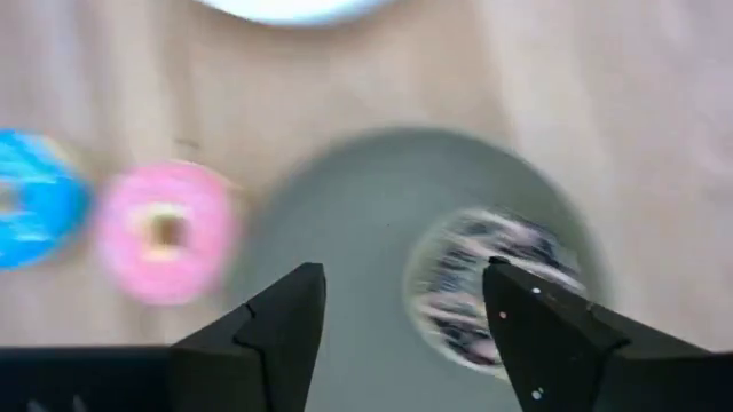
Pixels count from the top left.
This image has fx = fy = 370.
Is less or more of the pink donut at pixel 166,223 found on the photo's right half than on its left half? Format: JSON Answer: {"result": "less"}
Relative to the gripper in the camera image, which side does the pink donut at pixel 166,223 occupy, right or left? Format: JSON Answer: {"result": "left"}
